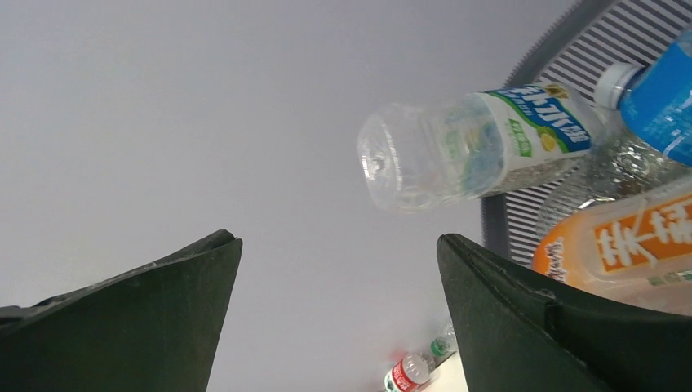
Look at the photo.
Right or left: which way to slide the gripper toward the bottle at (x=486, y=144)? Answer: right
How far must you still advance to be level with the bottle at (x=486, y=144)? Answer: 7.3 cm
